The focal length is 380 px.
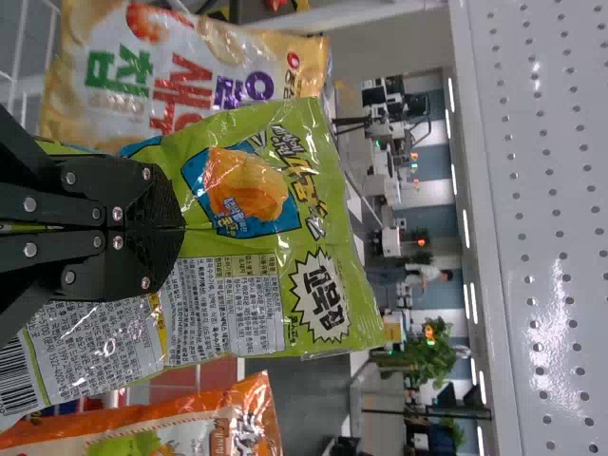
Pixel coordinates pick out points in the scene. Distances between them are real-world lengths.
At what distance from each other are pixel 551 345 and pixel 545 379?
24mm

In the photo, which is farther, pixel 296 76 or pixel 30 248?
pixel 296 76

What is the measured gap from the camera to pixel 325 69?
1.239ft

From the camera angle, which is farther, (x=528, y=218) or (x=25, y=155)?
(x=528, y=218)

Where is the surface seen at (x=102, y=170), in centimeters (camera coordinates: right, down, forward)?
(-6.7, -1.8, 12.1)

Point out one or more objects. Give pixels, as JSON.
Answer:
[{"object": "leafy green plant", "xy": [427, 359]}]

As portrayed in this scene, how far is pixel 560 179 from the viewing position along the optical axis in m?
0.28

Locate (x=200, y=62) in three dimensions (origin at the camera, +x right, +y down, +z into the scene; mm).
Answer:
(-94, -144, 326)

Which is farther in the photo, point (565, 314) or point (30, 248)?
point (565, 314)

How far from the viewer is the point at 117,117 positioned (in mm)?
310

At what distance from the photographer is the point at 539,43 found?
0.30 metres

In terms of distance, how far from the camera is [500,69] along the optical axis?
30.6 centimetres

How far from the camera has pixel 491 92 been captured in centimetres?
30.5

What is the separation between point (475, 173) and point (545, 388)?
163 millimetres

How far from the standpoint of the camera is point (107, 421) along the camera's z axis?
27.0cm

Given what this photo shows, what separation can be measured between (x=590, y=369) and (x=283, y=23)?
1.271 feet

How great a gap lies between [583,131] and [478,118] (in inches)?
2.95

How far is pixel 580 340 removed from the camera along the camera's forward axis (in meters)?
0.26
